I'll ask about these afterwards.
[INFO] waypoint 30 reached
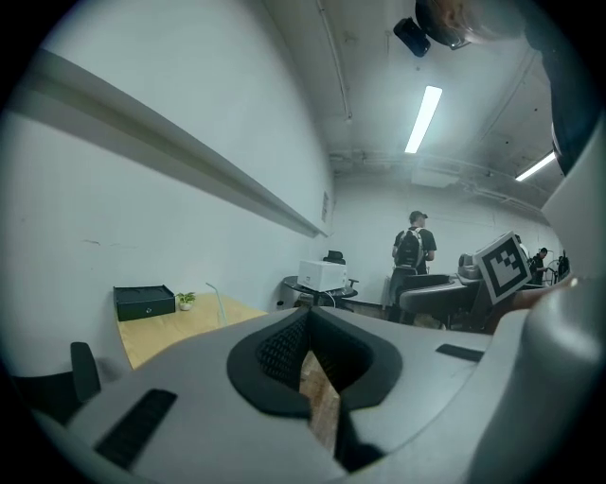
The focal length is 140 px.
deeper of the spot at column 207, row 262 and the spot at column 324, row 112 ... The spot at column 324, row 112
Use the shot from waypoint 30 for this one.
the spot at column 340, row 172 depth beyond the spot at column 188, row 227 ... 2.5 meters
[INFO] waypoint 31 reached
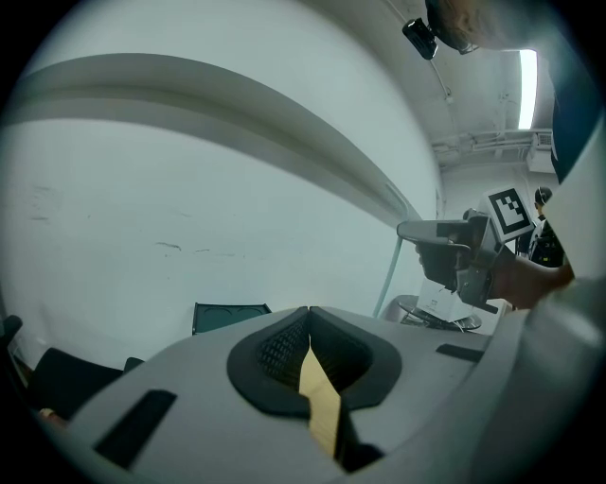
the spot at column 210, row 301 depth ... 0.4 meters
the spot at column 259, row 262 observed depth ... 0.5 meters
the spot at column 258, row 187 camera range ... 0.5 meters
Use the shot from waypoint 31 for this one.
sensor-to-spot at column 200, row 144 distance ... 0.3 meters
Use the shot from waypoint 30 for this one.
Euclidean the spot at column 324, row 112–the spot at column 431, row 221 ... 3.0 meters
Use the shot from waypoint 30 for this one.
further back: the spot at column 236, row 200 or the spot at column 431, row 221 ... The spot at column 431, row 221
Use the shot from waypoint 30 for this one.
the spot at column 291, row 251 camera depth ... 1.8 meters
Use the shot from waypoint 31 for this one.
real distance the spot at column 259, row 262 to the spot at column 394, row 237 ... 1.1 meters
